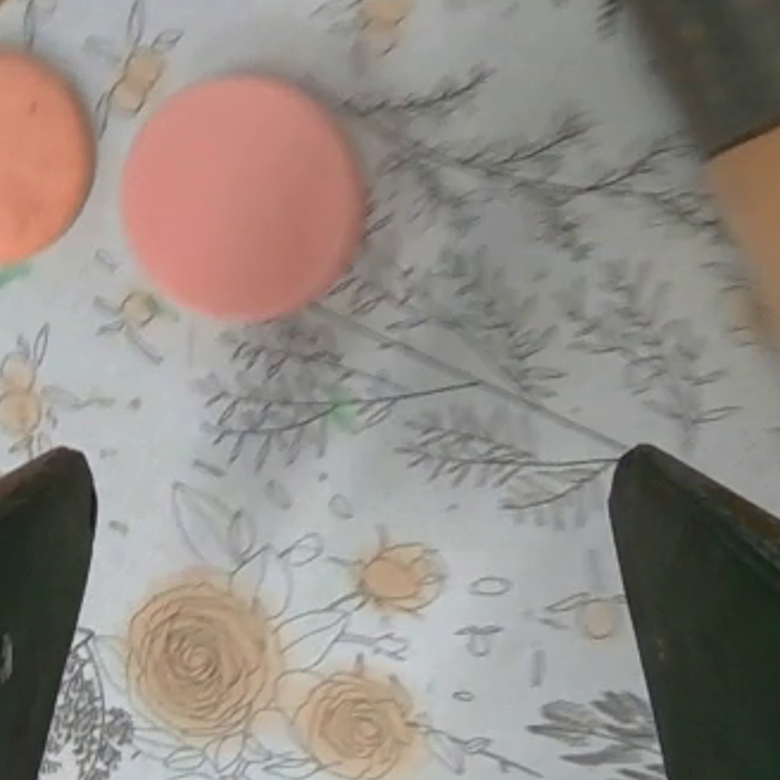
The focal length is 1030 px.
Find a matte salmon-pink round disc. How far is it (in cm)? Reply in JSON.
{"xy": [246, 198], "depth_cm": 23.0}
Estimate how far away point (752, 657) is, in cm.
9.6
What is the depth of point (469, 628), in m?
0.242
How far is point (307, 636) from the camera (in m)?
0.250
